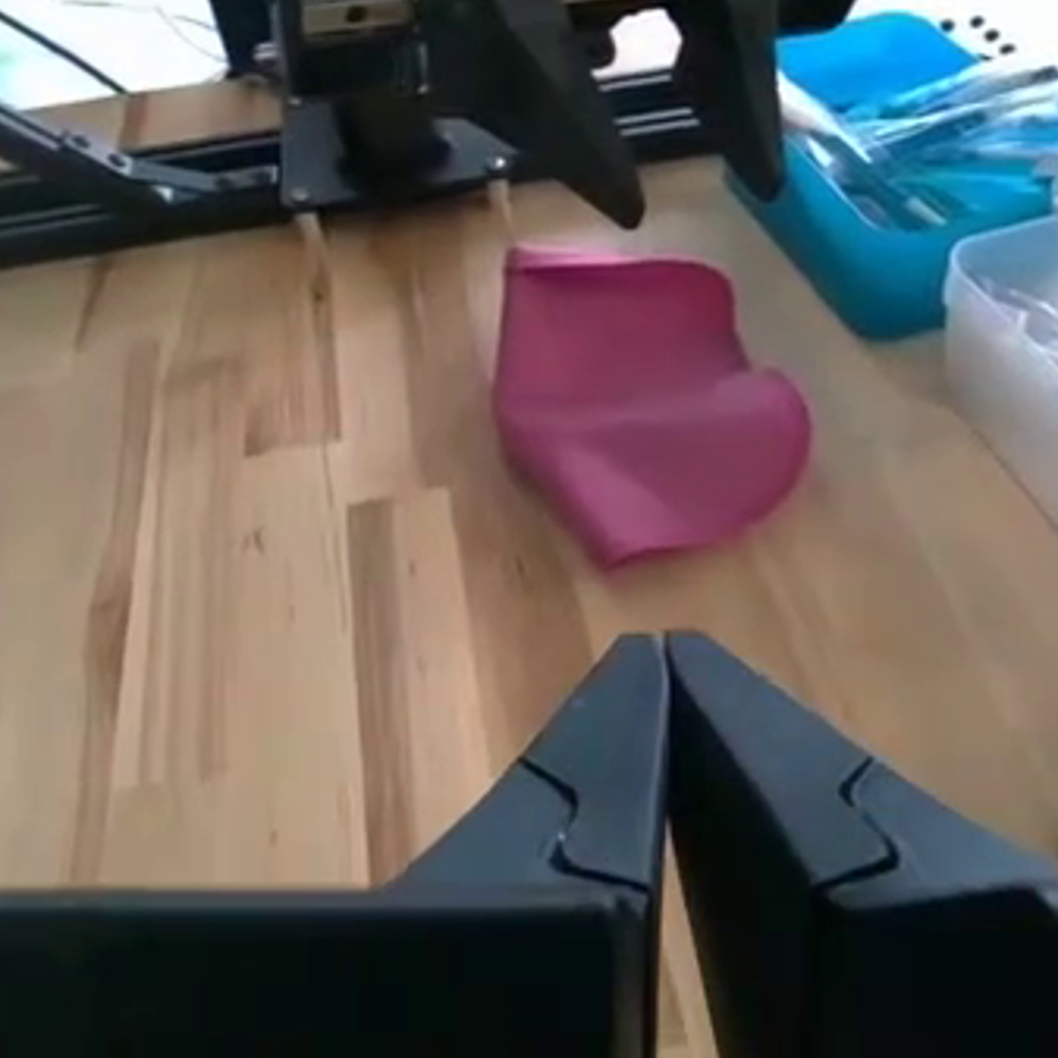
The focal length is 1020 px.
In this shot, the vertical image direction of the blue bin at x=905, y=149 with respect to the pouch at x=638, y=400 is up.
Measured against the pouch at x=638, y=400, the blue bin at x=905, y=149 falls to the right in the image.
